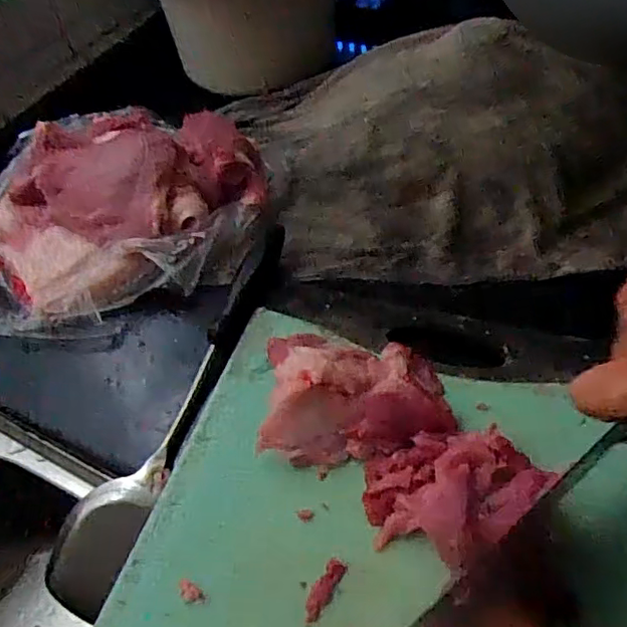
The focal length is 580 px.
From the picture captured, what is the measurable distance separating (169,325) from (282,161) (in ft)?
0.678

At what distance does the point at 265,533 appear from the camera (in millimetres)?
352

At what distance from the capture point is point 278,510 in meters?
0.359

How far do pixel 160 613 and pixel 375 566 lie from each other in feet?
0.412

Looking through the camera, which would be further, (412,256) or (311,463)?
(412,256)

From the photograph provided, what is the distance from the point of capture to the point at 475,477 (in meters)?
0.344

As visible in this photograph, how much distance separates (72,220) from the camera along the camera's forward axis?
1.599 ft

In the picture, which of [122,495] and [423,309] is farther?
[423,309]

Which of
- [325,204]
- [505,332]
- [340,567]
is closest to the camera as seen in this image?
[340,567]

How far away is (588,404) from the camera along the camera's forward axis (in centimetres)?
26.6

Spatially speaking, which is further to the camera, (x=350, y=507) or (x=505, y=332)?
(x=505, y=332)

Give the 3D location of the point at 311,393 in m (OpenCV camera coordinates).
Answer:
(-0.001, 0.051, 0.367)

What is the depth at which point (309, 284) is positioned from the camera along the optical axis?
479mm

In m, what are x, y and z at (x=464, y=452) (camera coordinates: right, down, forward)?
(0.093, 0.085, 0.353)

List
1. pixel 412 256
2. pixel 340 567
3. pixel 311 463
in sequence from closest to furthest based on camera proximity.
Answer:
pixel 340 567 → pixel 311 463 → pixel 412 256

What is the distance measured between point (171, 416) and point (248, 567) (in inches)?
5.10

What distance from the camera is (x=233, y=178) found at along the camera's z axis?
20.50 inches

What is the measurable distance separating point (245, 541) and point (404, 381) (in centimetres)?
14.1

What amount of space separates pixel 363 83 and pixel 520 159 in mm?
167

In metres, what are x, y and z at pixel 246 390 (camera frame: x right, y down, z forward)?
(-0.048, 0.055, 0.415)

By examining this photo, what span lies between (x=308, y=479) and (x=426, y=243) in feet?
0.741

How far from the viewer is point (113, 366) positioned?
453mm

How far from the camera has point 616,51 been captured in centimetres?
84.8
